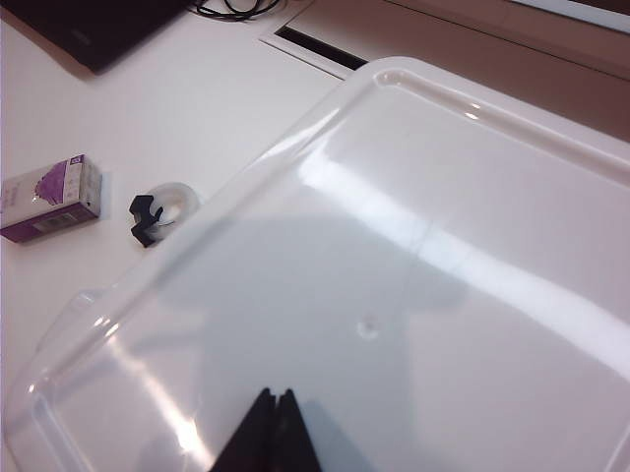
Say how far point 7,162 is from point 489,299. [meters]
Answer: 0.466 meters.
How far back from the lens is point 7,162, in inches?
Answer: 17.7 inches.
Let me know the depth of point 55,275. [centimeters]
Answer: 35.5 centimeters.
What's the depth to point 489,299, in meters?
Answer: 0.269 meters.
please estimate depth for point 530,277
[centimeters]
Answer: 27.3 centimeters.
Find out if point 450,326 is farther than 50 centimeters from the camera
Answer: No.
